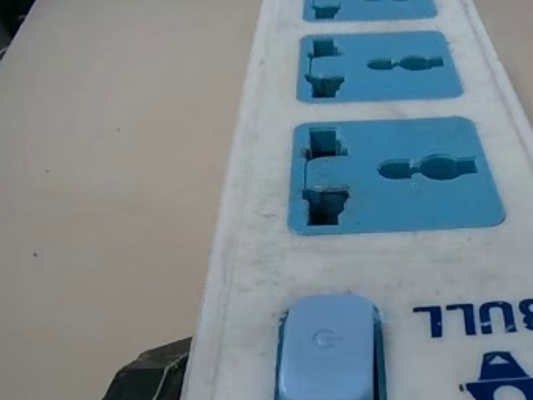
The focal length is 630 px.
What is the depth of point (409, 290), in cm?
8.0
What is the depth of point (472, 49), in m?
0.135
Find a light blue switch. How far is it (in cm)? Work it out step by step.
Location: (330, 355)
Opposite edges: (279, 361), (376, 361)
Size in pixels = 376 − 279 = 97 px
Real size ≈ 1.1 cm
Distance = focal length × real size / size in pixels = 630 × 1.1 / 97 = 7.1 cm
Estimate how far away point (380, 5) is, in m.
0.153
